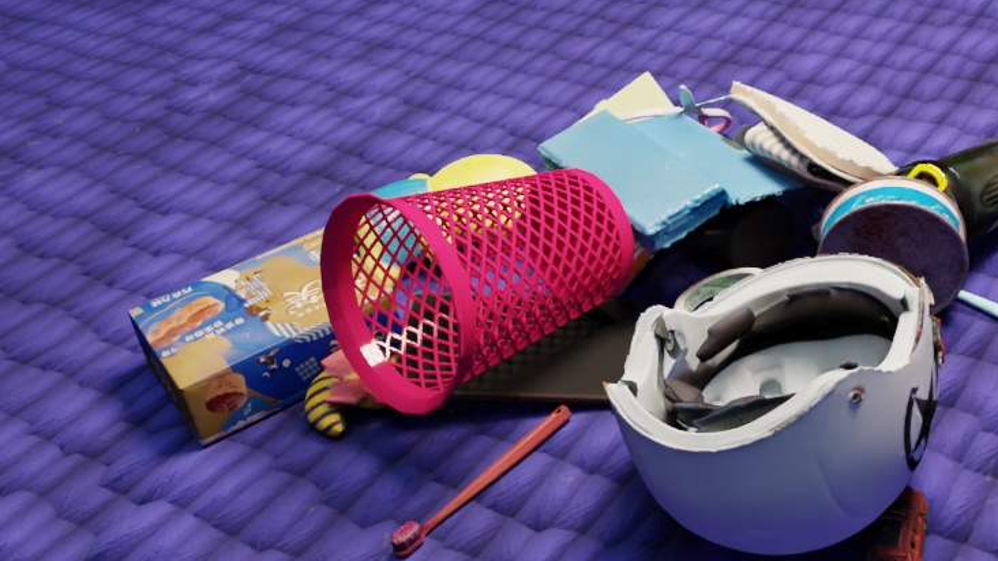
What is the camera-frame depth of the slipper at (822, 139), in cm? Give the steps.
Edges: (729, 89), (890, 175)
Actual size across the line of sight ≈ 17.8 cm
Apparent size = √((890 - 729)² + (175 - 89)²) = 183 px
Focal length ≈ 1250 px
Distance from the camera = focal length × actual size / apparent size = 1250 × 17.8 / 183 = 121.6 cm
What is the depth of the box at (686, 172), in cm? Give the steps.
Edges: (539, 146), (800, 187)
Actual size across the line of sight ≈ 25.7 cm
Apparent size = √((800 - 539)² + (187 - 146)²) = 264 px
Distance from the camera = focal length × actual size / apparent size = 1250 × 25.7 / 264 = 121.7 cm
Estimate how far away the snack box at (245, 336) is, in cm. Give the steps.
Edges: (129, 317), (323, 233)
Actual size across the line of sight ≈ 19.6 cm
Apparent size = √((323 - 129)² + (317 - 233)²) = 211 px
Distance from the camera = focal length × actual size / apparent size = 1250 × 19.6 / 211 = 116.1 cm
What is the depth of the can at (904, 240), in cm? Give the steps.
Edges: (828, 204), (967, 274)
Actual size across the line of sight ≈ 13.7 cm
Apparent size = √((967 - 828)² + (274 - 204)²) = 156 px
Distance from the camera = focal length × actual size / apparent size = 1250 × 13.7 / 156 = 109.8 cm
